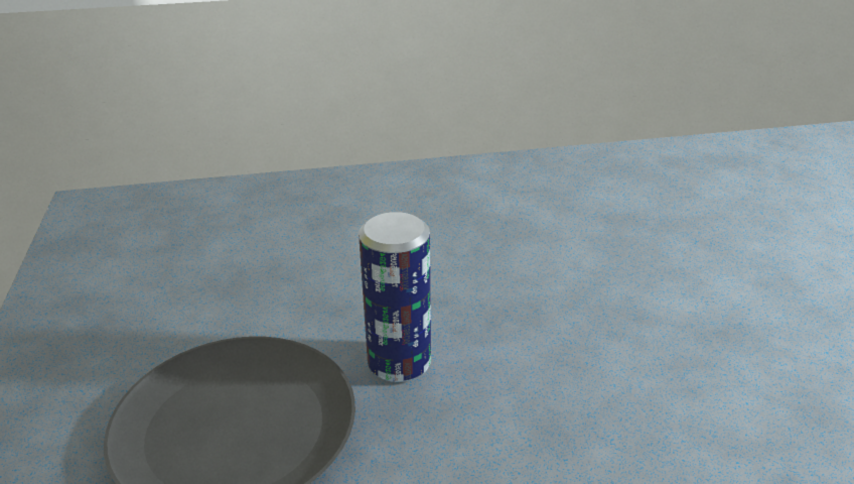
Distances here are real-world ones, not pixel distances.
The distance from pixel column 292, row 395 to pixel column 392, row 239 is 15.7 cm.
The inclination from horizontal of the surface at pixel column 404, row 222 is 0 degrees.
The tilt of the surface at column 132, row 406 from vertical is 64 degrees.
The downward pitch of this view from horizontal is 33 degrees.
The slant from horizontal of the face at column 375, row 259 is 90 degrees.
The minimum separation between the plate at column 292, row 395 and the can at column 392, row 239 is 2.3 cm.
